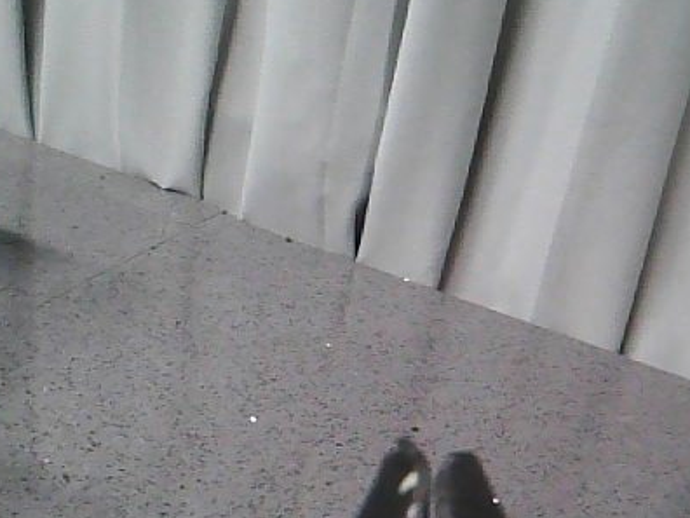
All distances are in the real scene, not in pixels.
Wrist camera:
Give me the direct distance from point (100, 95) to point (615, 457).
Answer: 559 mm
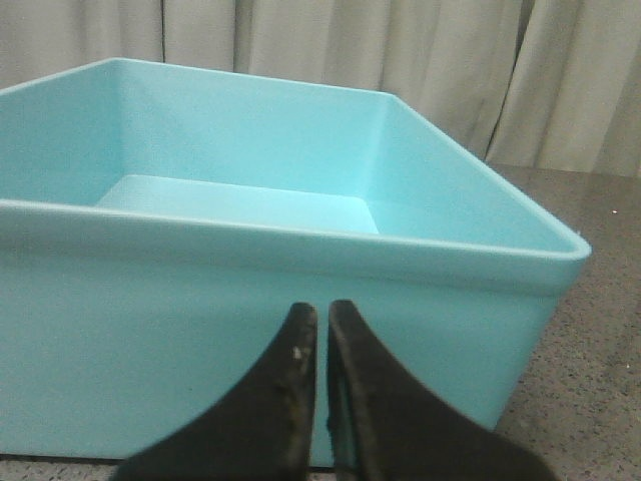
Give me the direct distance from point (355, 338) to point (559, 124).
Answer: 714 mm
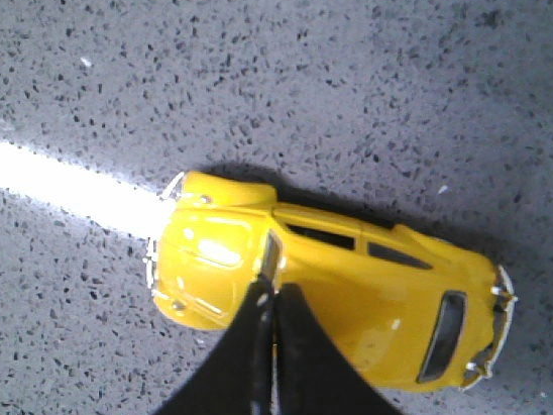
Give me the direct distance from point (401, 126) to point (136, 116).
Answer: 90 mm
